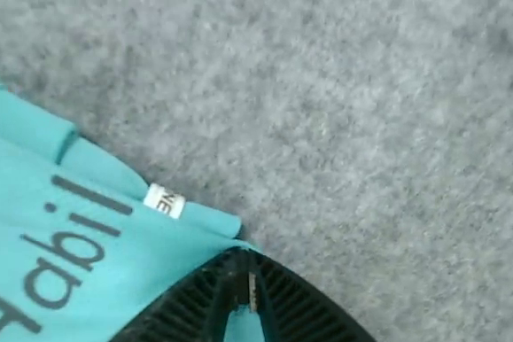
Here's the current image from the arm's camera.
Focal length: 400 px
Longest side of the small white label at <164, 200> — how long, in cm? 1.1 cm.
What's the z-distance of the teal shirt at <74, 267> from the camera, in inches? 4.7 in.
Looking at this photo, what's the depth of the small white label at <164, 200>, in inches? 4.8 in.
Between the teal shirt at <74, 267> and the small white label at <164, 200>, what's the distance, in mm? 32 mm.
